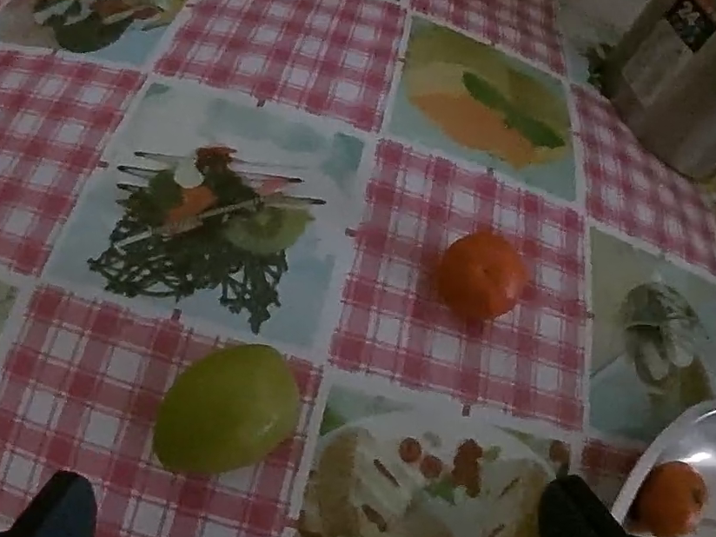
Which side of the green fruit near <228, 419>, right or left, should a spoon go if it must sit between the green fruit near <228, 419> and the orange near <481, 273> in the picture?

Right

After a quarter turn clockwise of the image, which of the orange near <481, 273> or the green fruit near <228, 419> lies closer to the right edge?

The orange

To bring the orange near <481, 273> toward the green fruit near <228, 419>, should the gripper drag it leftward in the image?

Yes

